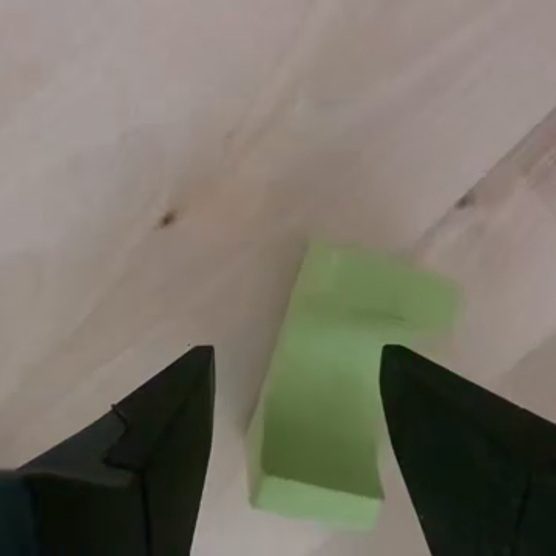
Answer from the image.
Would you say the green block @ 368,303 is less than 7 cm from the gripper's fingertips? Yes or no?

Yes.

